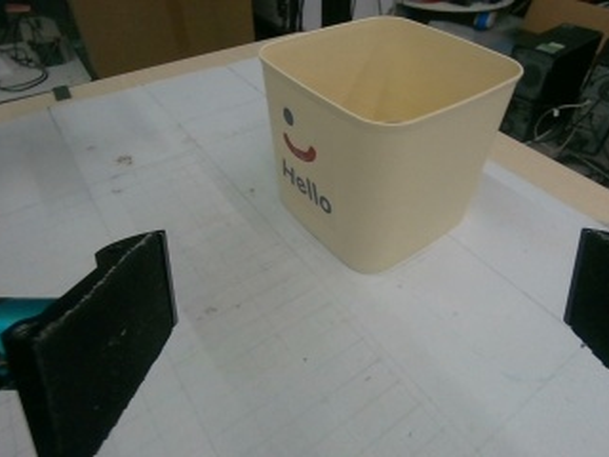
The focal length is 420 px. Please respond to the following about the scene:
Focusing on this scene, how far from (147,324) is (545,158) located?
520 millimetres

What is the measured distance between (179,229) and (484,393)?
280 mm

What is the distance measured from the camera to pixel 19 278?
34.7 cm

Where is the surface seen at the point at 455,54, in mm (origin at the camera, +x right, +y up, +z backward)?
(126, 145, -337)

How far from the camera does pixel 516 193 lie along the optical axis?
41.1 centimetres

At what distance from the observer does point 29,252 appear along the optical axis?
36.8cm

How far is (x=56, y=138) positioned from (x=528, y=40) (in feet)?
5.33

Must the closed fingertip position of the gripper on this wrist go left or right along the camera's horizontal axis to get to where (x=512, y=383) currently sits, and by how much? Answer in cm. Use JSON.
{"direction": "right", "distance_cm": 12.4}

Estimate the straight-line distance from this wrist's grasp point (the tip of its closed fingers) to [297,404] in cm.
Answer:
18.5

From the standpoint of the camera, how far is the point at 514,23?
208.4 cm

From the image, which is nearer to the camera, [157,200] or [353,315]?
[353,315]

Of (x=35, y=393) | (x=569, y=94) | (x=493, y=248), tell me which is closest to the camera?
(x=35, y=393)

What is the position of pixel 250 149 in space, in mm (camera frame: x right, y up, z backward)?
(-61, 90, -476)

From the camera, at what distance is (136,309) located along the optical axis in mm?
78

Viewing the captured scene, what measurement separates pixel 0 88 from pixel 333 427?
212.0 centimetres

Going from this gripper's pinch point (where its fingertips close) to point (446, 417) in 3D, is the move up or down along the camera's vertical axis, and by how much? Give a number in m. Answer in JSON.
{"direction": "down", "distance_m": 0.112}

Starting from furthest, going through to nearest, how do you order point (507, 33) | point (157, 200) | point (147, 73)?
1. point (507, 33)
2. point (147, 73)
3. point (157, 200)

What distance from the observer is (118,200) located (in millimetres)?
415

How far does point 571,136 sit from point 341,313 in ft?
5.37

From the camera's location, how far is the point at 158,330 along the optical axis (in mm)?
87

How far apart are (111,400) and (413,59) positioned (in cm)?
38.4

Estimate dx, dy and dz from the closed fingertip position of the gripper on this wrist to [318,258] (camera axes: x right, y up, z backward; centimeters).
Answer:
(-0.2, -1.9, -24.0)

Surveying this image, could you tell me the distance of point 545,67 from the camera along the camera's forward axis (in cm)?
143.3

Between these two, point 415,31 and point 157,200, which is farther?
point 157,200

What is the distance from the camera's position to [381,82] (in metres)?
0.41

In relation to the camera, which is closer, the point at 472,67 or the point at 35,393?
the point at 35,393

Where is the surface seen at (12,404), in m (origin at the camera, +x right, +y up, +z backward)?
(-0.186, -0.112, -0.272)
